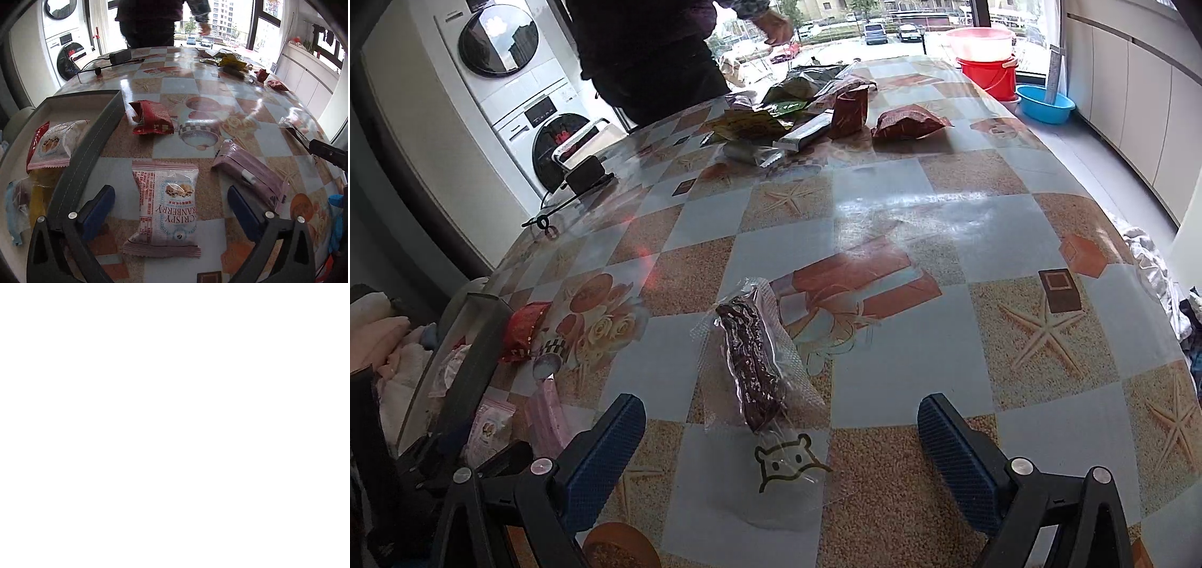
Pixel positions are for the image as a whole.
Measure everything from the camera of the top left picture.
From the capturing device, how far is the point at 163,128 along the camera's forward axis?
14.6 centimetres

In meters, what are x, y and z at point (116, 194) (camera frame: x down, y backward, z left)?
(0.041, -0.109, 0.049)

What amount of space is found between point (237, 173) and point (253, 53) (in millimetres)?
1979

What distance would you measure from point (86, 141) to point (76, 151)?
0.048ft

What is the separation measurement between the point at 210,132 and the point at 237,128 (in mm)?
41

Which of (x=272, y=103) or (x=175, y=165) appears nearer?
(x=175, y=165)

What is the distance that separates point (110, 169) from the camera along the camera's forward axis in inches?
4.90

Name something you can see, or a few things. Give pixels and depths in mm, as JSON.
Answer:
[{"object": "mauve bar", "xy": [250, 172], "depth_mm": 107}, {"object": "red packet", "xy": [152, 118], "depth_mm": 141}, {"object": "matching cranberry packet", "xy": [55, 144], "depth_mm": 83}, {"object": "grey box", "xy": [87, 148], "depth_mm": 110}]

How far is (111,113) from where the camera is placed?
14.1 cm

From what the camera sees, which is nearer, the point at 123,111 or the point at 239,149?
the point at 239,149

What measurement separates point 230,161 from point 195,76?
213 mm

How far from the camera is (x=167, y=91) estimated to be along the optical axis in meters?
0.21

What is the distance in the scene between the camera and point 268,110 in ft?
0.63

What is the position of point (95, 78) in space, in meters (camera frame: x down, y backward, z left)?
(-0.181, -0.273, 0.195)

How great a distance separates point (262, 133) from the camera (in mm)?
155

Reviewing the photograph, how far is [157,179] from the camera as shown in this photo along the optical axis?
10.0 cm

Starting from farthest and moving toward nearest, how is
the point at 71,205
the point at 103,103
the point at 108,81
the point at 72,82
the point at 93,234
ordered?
the point at 72,82 → the point at 108,81 → the point at 103,103 → the point at 71,205 → the point at 93,234

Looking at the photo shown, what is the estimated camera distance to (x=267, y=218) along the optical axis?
0.182ft
